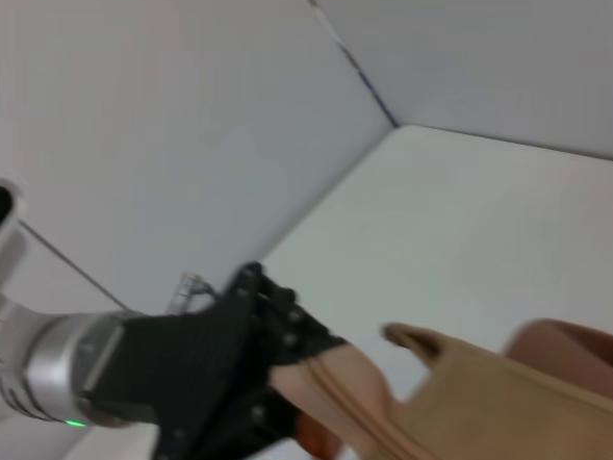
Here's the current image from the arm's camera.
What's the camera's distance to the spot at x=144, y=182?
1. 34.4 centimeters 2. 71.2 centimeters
2

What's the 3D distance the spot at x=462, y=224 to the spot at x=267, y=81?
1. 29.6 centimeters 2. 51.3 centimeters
1

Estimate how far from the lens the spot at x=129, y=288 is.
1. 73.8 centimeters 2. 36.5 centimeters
1

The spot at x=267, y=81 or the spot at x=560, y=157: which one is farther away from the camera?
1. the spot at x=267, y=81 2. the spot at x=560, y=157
1

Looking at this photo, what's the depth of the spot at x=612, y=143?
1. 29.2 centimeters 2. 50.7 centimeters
2

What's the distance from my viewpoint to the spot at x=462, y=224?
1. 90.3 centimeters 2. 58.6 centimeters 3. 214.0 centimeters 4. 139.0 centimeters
2

